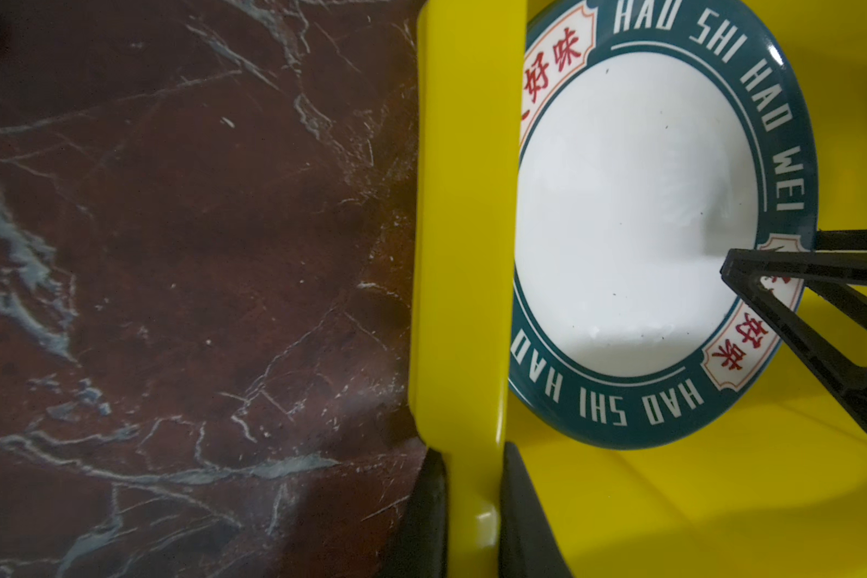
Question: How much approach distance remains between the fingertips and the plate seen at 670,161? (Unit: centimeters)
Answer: 12.1 cm

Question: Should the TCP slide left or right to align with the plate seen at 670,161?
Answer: right

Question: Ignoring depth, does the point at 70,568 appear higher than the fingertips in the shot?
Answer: no

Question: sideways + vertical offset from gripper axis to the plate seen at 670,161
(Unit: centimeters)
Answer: right 10.2 cm, up 4.2 cm

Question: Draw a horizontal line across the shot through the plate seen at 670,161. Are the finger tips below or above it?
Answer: below

